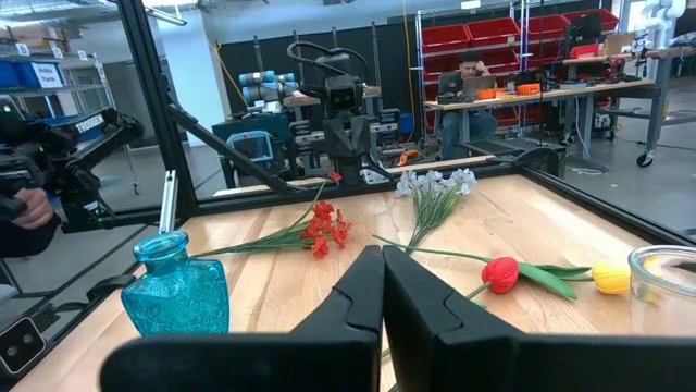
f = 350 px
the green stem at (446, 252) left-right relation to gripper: right
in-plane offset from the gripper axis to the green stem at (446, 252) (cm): right: 12 and down: 18
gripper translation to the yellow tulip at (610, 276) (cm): right: 25, down: 14 and forward: 20
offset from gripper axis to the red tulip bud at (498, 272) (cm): right: 15 and down: 15
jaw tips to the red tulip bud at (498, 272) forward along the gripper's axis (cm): 23
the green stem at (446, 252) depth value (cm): 48
